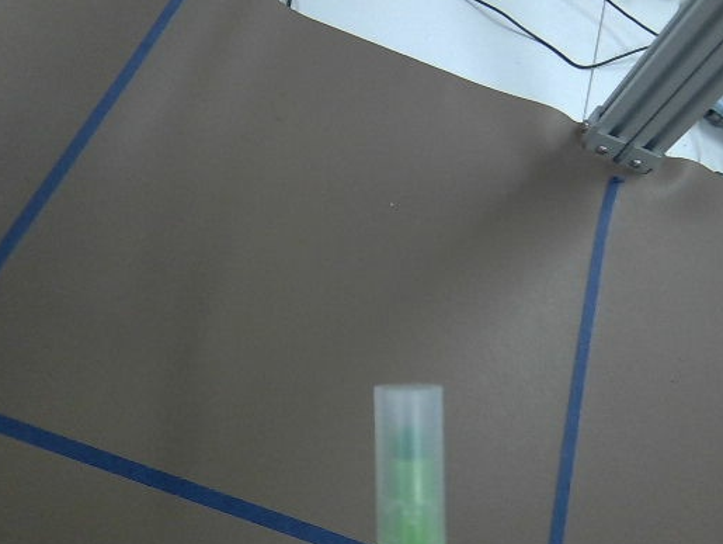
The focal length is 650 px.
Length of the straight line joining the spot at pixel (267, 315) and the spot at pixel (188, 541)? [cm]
14.9 centimeters

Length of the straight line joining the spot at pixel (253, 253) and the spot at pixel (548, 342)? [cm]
22.3 centimeters

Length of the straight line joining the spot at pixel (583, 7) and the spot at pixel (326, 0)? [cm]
33.2 centimeters

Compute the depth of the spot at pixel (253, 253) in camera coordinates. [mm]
460 millimeters

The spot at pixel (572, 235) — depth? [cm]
52.6 centimeters

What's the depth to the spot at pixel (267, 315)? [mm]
441 millimeters

